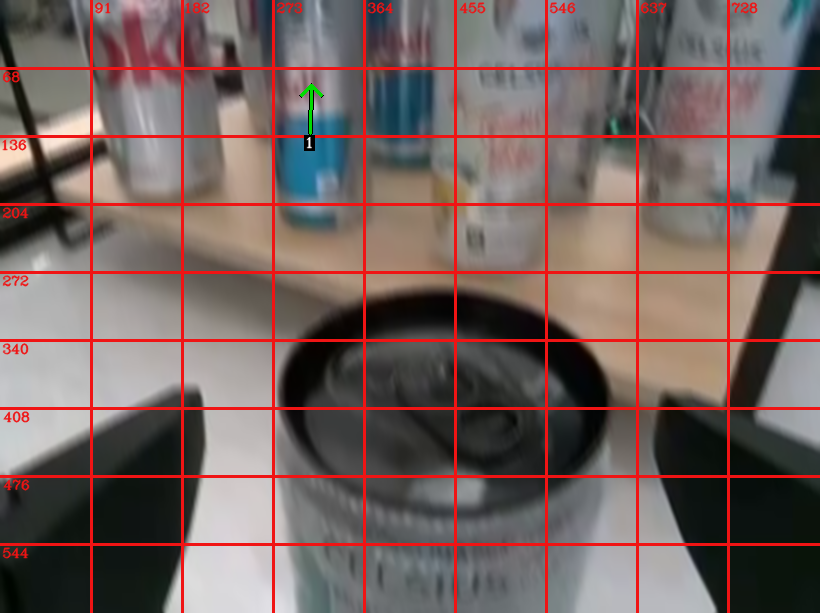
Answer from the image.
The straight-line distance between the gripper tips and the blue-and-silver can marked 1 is 0.272 m.
